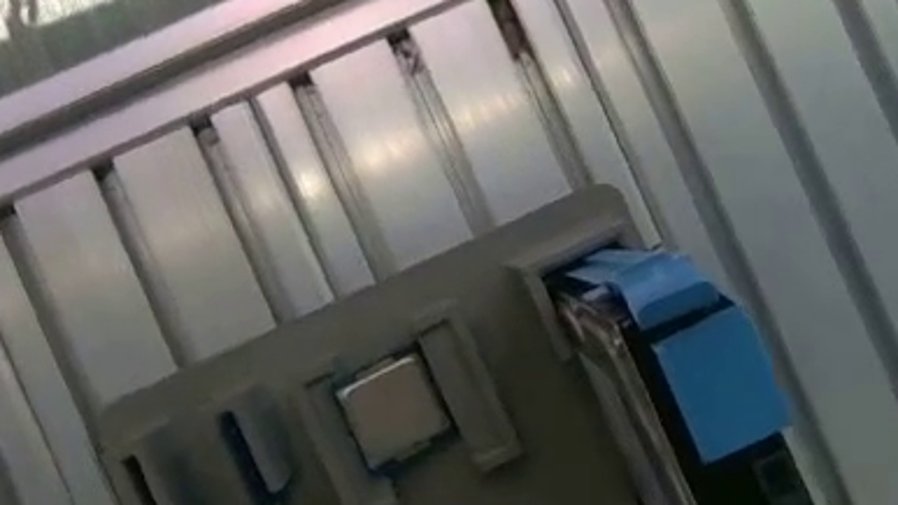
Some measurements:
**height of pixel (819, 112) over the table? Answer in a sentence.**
Its height is 0.0cm.

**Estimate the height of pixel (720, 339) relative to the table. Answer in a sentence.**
It's 16.0cm up.

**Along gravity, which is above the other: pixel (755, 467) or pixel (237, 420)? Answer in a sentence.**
It's pixel (755, 467).

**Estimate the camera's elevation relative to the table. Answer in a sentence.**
The camera is at 34.3cm.

